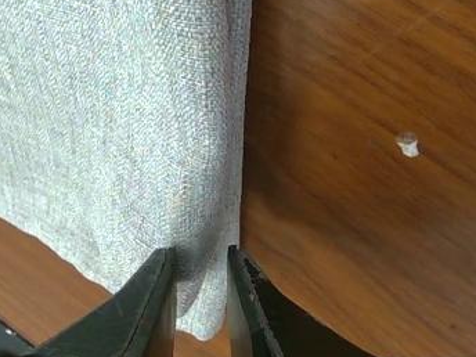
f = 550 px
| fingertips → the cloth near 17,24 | 89 mm. |
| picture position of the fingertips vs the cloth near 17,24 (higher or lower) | Lower. |
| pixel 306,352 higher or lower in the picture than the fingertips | Lower. |
